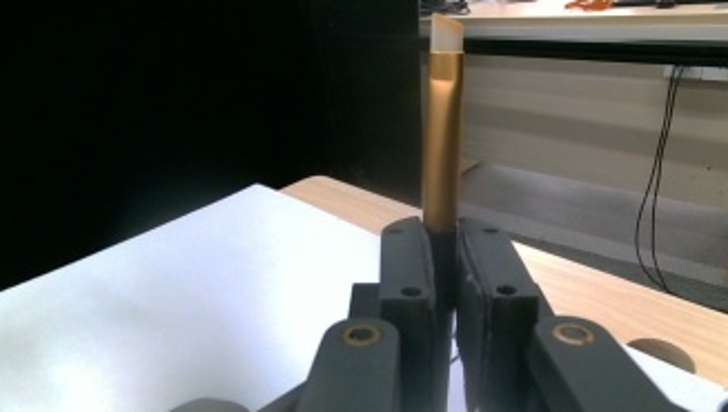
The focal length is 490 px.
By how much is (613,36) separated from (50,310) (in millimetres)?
1100

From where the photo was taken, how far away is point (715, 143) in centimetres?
121.0

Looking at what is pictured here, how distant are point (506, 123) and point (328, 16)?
0.693m

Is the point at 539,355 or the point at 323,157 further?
the point at 323,157

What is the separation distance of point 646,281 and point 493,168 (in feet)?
3.171

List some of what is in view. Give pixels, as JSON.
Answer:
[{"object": "pencil", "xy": [439, 130]}]

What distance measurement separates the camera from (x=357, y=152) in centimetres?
177.0

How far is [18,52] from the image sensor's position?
1065 millimetres

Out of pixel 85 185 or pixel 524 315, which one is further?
pixel 85 185

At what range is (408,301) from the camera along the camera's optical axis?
0.247 feet

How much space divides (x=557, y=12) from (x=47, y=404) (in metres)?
1.570

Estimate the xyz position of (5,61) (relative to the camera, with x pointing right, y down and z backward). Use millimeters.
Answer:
(-729, -294, -1048)

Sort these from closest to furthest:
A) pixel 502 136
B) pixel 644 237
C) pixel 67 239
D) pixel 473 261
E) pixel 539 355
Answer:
pixel 539 355, pixel 473 261, pixel 67 239, pixel 644 237, pixel 502 136

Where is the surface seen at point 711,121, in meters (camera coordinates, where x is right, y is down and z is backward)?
(0.901, -0.220, -1.198)

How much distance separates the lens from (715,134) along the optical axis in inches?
47.32

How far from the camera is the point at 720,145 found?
3.952 feet

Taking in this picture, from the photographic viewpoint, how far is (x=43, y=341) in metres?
0.449

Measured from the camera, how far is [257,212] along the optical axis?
0.629 metres
